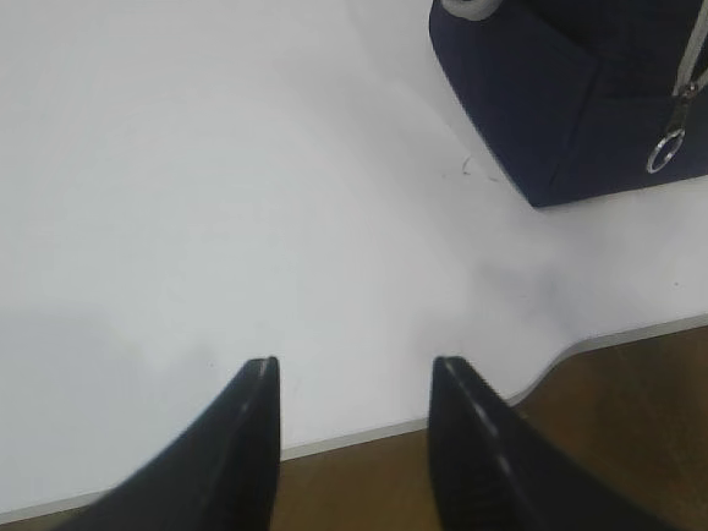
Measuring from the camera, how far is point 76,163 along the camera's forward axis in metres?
0.455

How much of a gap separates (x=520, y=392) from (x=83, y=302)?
0.894ft

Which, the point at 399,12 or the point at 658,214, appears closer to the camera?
the point at 658,214

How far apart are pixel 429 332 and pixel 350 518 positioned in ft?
2.056

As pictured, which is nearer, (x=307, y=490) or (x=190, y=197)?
(x=190, y=197)

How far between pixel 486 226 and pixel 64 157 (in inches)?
12.65

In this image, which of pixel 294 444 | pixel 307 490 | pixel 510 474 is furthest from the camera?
pixel 307 490

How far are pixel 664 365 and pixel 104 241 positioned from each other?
98.0 cm

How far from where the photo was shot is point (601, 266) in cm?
39.3

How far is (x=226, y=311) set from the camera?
378 millimetres

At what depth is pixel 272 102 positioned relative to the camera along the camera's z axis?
49.1cm

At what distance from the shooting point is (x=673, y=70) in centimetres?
32.6

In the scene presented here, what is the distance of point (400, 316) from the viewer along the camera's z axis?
37.4 centimetres

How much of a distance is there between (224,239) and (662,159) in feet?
0.957

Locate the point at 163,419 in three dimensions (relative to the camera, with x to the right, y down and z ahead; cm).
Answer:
(-10.7, 8.5, 34.0)

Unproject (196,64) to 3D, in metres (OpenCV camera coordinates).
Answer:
(-0.139, -0.177, 0.522)

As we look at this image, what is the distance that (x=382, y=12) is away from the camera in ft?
1.839

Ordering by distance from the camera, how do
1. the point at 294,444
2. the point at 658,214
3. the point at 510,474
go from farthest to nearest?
the point at 658,214, the point at 294,444, the point at 510,474

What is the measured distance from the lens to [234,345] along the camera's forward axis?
36.4 cm

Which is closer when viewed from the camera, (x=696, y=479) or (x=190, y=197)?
(x=190, y=197)

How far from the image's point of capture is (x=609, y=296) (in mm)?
380

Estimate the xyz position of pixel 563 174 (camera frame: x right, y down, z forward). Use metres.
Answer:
(0.130, -0.057, 0.376)

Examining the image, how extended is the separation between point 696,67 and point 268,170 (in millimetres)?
279
